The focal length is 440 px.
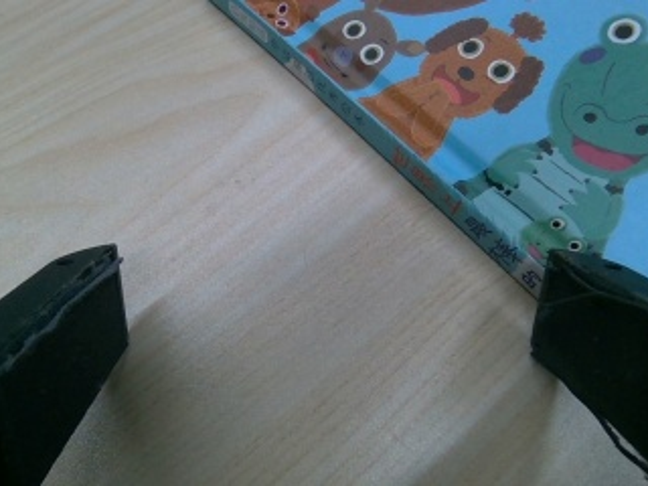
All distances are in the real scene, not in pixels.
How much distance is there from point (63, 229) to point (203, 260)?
0.037m

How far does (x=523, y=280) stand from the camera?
0.333 feet

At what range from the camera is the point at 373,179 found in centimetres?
11.8

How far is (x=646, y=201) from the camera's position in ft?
0.325

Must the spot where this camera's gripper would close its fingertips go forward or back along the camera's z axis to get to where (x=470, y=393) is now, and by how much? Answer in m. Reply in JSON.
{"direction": "back", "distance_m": 0.019}

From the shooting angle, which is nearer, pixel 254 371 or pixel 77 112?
pixel 254 371

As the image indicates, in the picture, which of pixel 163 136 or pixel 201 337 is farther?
pixel 163 136

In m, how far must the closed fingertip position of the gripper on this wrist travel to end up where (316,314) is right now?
0.016

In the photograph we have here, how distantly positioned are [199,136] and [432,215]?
6.7cm

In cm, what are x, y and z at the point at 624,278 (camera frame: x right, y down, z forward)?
(4.8, 0.6, 7.4)

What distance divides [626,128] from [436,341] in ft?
0.211

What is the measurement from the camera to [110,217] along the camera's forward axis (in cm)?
10.9

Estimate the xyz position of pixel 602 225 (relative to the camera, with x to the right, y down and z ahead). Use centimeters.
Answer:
(6.0, -0.4, 9.9)

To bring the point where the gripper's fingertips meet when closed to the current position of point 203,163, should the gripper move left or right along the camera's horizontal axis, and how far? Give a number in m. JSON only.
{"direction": "left", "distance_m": 0.034}

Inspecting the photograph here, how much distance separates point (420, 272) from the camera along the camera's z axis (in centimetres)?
10.7

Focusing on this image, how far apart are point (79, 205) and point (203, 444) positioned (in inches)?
2.67

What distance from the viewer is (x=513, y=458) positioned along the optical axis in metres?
0.090

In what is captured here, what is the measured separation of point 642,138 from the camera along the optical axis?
0.102m

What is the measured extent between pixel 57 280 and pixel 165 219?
0.042 metres

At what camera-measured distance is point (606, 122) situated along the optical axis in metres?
0.104

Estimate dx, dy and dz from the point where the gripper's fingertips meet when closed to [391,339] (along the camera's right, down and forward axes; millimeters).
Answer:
(14, 14, -15)

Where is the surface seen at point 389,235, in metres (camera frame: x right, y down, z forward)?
(0.016, -0.002, 0.111)

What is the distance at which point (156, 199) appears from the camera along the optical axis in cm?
11.2

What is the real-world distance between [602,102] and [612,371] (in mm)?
65
